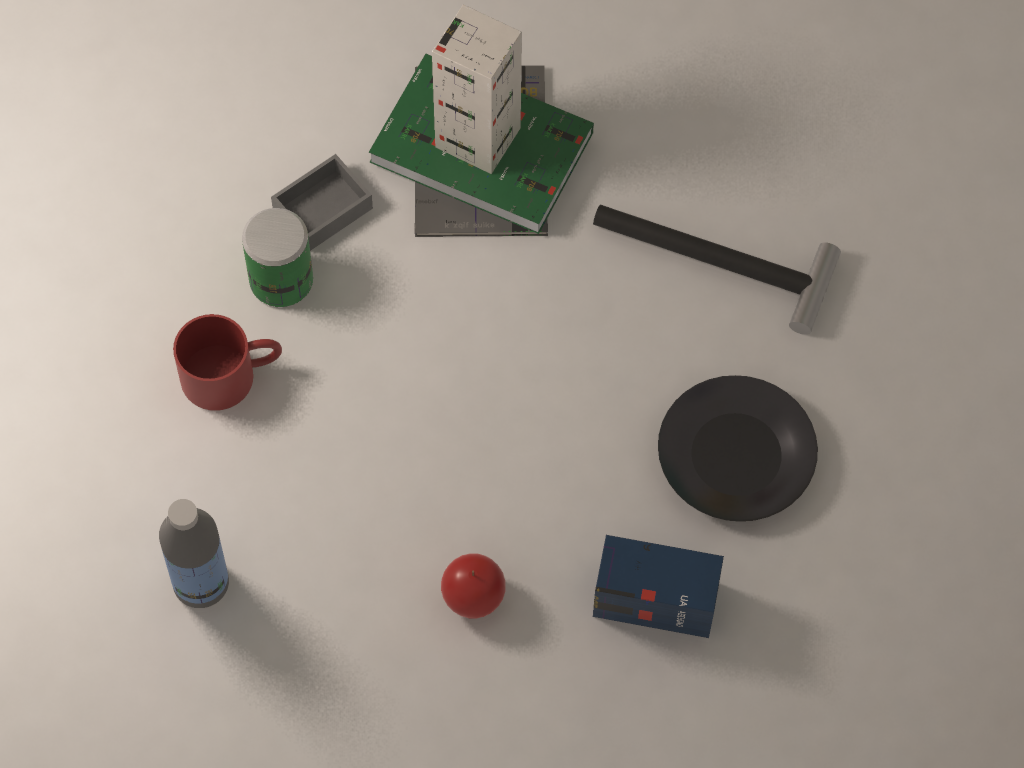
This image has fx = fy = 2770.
How far does the camera sit from the book at x=515, y=175 (m)? A rough figure will do. Digits only.
3.2
Could you check if the box at x=657, y=586 is closer to the camera than 1 metre? Reply YES or NO.
NO
what depth is point x=611, y=215 at
I need it in m. A rough figure will do. Digits only.
3.2
How far does the can at x=278, y=257 lie from the point of view of this shot (m)? A rough figure will do. Digits only.
3.1
